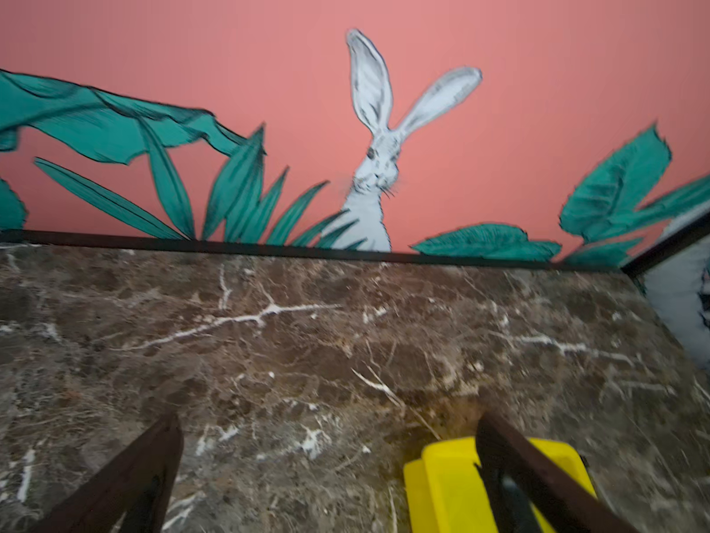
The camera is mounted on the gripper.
<question>Checking: how far is the spot at (594, 152) from my camera right now? In centimetres, please.</question>
<answer>47.9 cm</answer>
<question>What distance separates the spot at (415, 212) from the spot at (246, 495)? In centimetres, please.</question>
<answer>41.9 cm</answer>
<question>What is the distance between the camera and the spot at (415, 212)? In centimetres, please.</question>
<answer>50.5 cm</answer>
